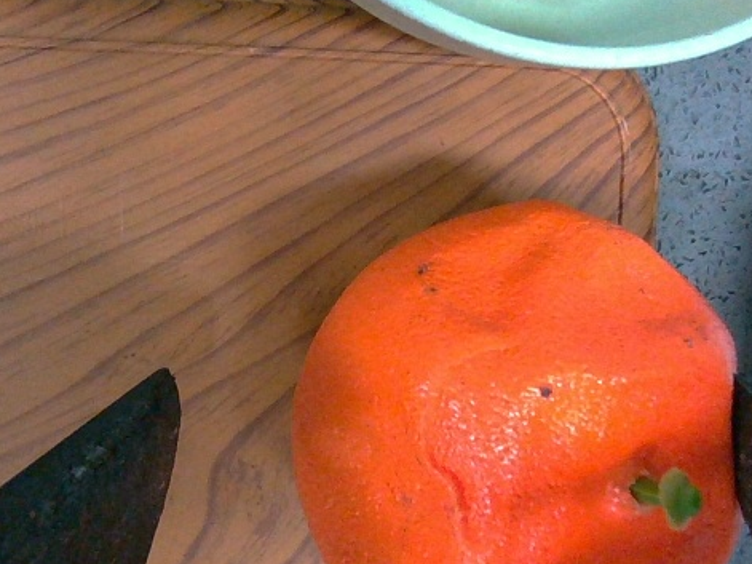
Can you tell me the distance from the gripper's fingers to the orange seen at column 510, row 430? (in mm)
18 millimeters.
